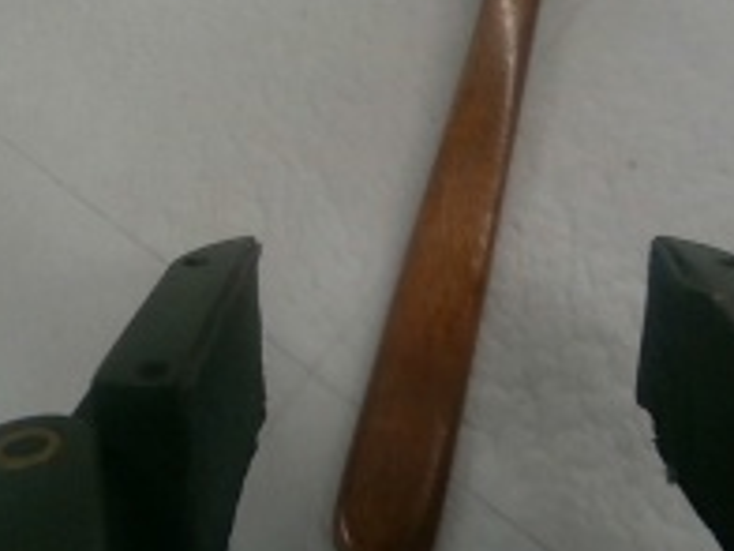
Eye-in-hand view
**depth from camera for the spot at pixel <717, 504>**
Around 8 centimeters

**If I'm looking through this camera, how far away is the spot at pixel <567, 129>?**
Around 13 centimeters

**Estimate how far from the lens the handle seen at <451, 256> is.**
Around 13 centimeters

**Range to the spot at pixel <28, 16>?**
Around 14 centimeters

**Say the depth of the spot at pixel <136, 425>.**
Around 7 centimeters

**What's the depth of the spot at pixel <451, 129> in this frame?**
Around 13 centimeters

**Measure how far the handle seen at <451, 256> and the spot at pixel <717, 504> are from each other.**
Around 6 centimeters

